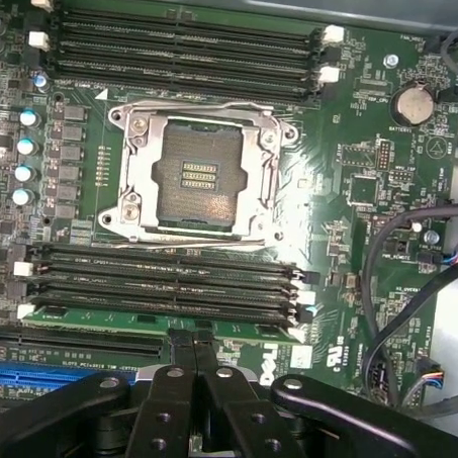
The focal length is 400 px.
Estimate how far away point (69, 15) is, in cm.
20.7
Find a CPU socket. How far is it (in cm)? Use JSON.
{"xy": [201, 164], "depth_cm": 21.4}
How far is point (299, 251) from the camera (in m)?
0.221
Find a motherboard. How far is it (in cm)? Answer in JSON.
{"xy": [159, 169], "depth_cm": 21.3}
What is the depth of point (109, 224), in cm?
21.5
